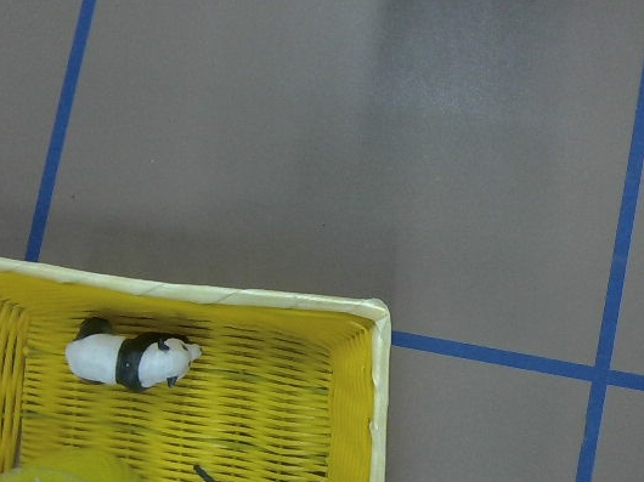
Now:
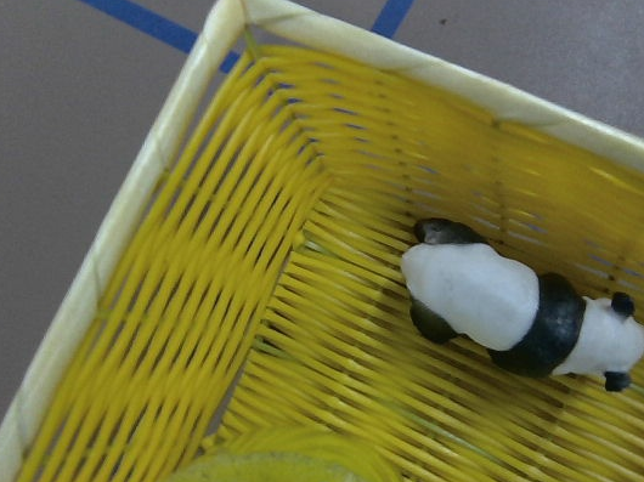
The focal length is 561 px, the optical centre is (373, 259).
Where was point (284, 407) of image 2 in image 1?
[47, 443]
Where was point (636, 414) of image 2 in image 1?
[226, 386]
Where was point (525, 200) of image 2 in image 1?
[111, 304]
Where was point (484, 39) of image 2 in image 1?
[101, 199]
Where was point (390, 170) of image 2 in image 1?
[52, 303]
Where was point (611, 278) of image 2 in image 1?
[187, 321]
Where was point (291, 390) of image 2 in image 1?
[48, 432]
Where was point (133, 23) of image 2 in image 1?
out of view
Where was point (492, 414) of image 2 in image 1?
[155, 410]
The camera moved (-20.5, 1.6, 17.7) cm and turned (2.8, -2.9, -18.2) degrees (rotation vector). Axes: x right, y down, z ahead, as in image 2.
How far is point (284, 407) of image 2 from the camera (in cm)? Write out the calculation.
Same point in image 1: (47, 443)
Lens distortion: small
With the camera's turn undone = (47, 443) rotated by (-2.8, 2.9, 18.2) degrees = (36, 362)
Disparity in x = 36 − 284 = -248 px
Pixels from centre = 36 − 373 = -337 px
Depth = (focal length × move right − pixels from centre × move ahead) / disparity = (561 × (-20.5) − (-337) × 17.7) / (-248) = (-11500.5 − (-5964.9)) / (-248) = -5535.6 / (-248) = 22.3 cm
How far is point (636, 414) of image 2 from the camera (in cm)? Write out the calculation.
Same point in image 1: (226, 386)
Lens distortion: small
With the camera's turn undone = (226, 386) rotated by (-2.8, 2.9, 18.2) degrees = (218, 365)
Disparity in x = 218 − 636 = -418 px
Pixels from centre = 218 − 373 = -155 px
Depth = (focal length × move right − pixels from centre × move ahead) / disparity = (561 × (-20.5) − (-155) × 17.7) / (-418) = (-11500.5 − (-2743.5)) / (-418) = -8757 / (-418) = 20.9 cm
